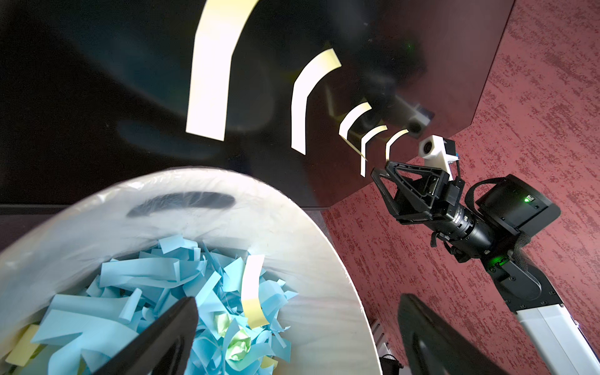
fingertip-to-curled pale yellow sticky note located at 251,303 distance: 13.8 centimeters.
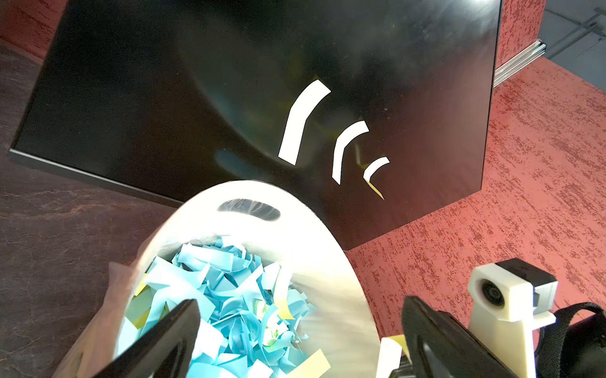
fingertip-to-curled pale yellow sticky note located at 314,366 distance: 19.3 centimeters.
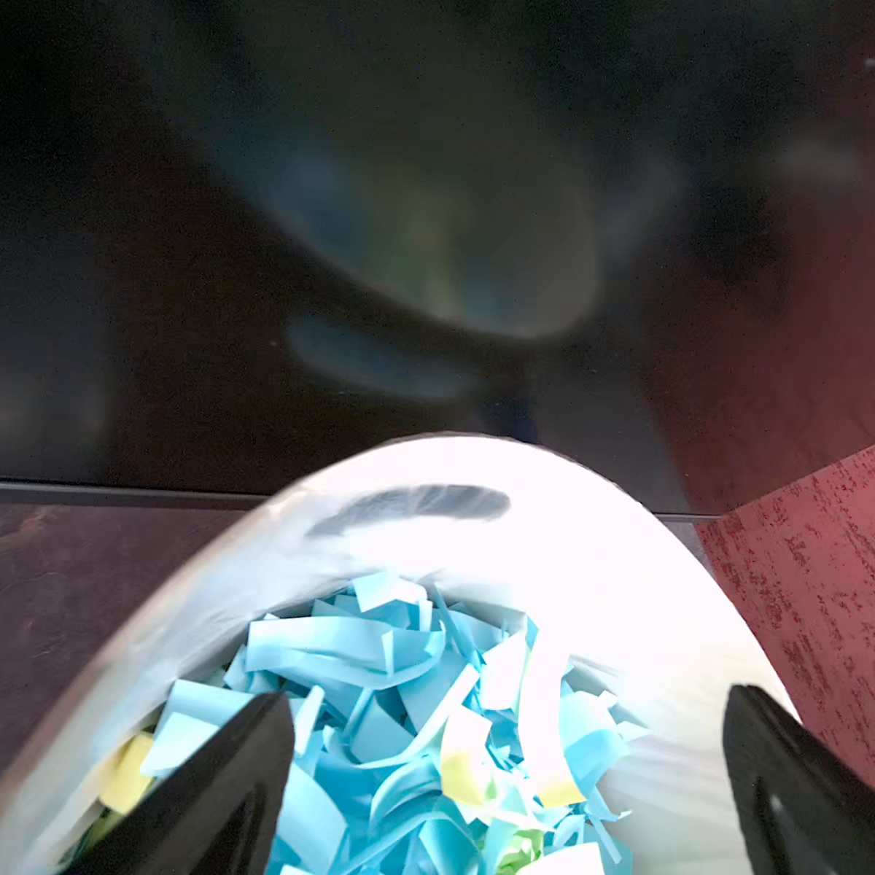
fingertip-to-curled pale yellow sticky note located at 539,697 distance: 13.6 centimeters.
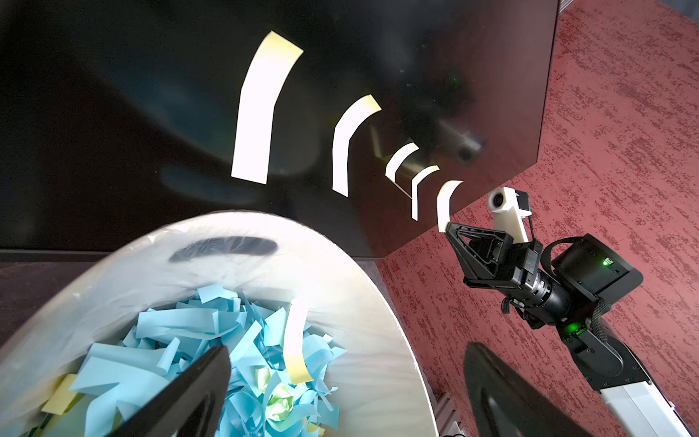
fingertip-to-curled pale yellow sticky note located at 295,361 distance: 15.6 centimeters.
